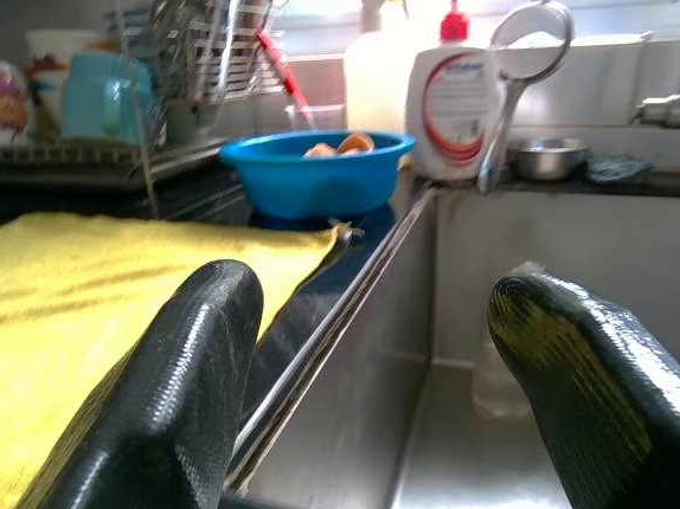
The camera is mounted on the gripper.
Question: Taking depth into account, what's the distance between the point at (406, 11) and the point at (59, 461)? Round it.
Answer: 52 cm

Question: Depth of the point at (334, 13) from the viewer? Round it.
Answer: 53 cm

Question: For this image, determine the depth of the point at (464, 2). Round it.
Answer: 47 cm

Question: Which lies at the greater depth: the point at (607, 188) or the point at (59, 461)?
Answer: the point at (607, 188)

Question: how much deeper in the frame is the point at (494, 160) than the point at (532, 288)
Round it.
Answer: 39 cm

